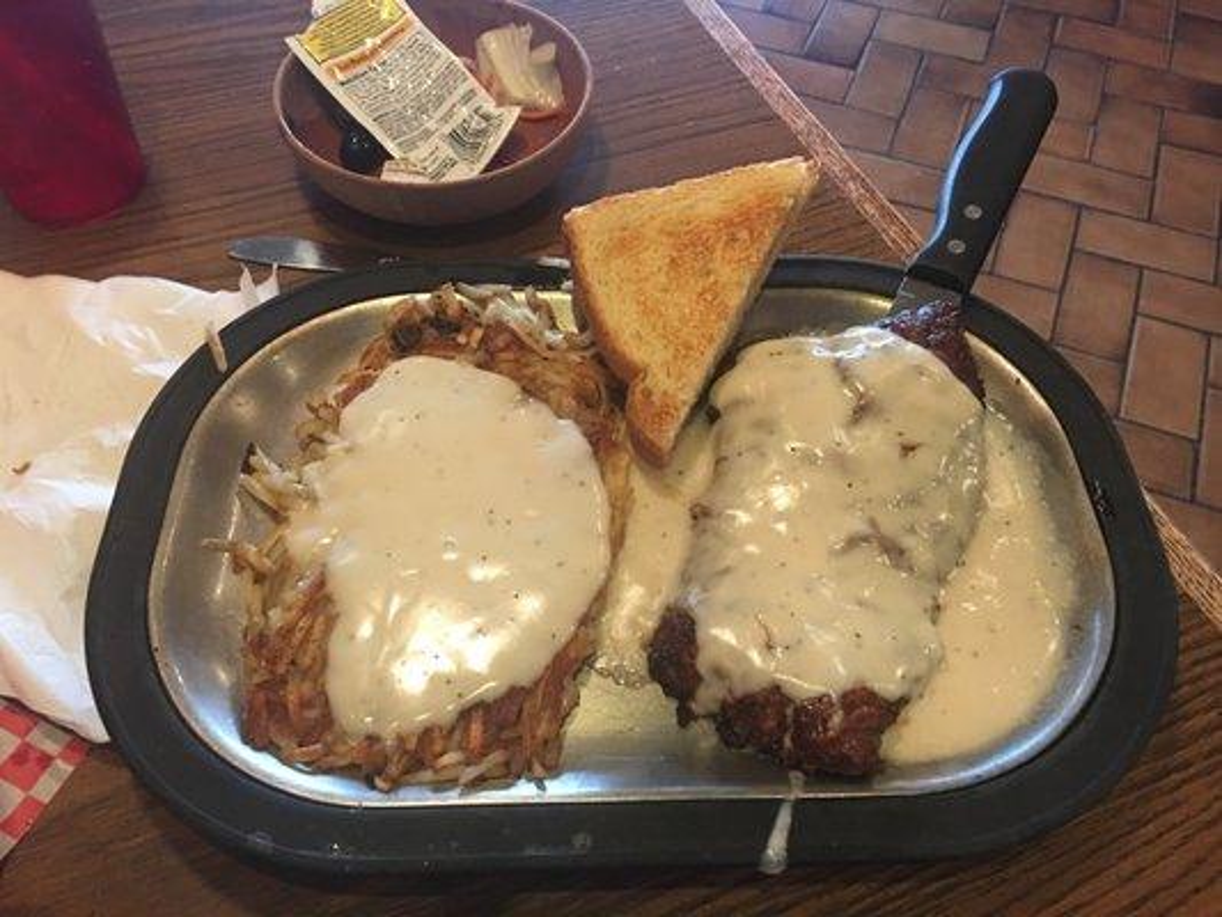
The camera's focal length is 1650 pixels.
Planning a pinch grasp on the white country gravy near (x=448, y=542): how wide is it?
9 centimetres
What's the grasp width for the shredded hash brown potato near (x=308, y=601)?
11 centimetres
How far would I have to move to get from the oval metal platter near (x=611, y=727) to the shredded hash brown potato near (x=308, y=601) in a straight line?
10 centimetres
